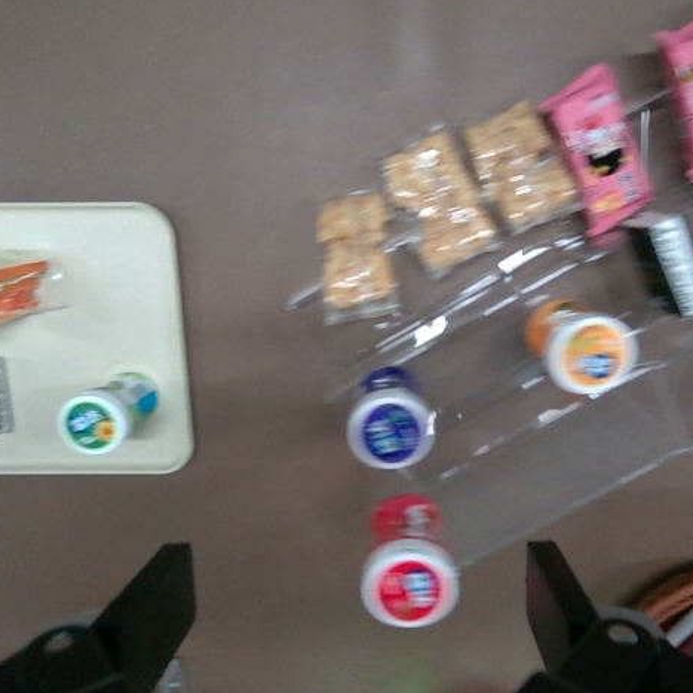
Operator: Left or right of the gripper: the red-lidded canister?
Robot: right
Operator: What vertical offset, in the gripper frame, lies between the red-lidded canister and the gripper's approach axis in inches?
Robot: 4.4 inches down
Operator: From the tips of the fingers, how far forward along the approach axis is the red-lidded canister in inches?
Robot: 7.3 inches
